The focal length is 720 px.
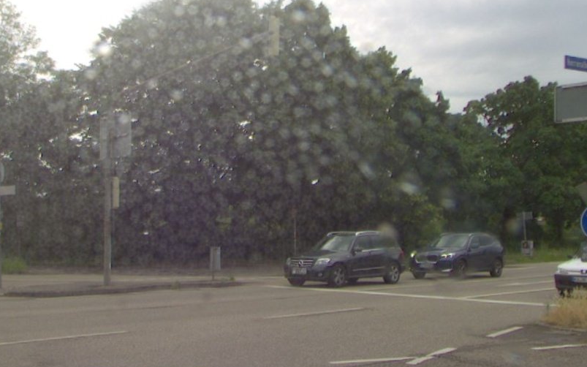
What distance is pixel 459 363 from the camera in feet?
28.0

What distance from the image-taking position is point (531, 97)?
57.4 m

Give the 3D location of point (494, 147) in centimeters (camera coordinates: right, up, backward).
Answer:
(1438, 243, -5550)

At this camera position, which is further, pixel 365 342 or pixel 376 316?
pixel 376 316

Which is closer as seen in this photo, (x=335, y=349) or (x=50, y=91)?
(x=335, y=349)

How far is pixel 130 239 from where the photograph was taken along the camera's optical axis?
120 feet

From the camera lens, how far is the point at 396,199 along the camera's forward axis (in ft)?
130

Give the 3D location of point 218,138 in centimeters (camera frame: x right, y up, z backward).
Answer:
(-403, 230, -3830)

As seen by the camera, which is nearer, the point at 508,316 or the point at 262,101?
the point at 508,316

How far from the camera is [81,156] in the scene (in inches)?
1404

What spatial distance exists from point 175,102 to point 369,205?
1411cm

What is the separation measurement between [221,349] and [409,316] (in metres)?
5.77

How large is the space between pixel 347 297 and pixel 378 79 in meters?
26.9

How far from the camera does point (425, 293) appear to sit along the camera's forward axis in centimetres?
2001

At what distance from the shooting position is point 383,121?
4157 cm

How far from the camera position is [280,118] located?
32.9 meters

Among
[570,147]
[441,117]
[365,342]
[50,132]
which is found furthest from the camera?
[570,147]

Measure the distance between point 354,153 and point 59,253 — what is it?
53.6ft

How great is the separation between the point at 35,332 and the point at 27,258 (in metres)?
27.3

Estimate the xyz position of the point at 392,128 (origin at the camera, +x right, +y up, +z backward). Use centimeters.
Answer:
(534, 290, -4144)

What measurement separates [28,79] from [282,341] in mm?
33777

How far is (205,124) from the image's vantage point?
3214 centimetres

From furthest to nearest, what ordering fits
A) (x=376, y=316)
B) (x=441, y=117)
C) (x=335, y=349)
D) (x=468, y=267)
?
(x=441, y=117)
(x=468, y=267)
(x=376, y=316)
(x=335, y=349)
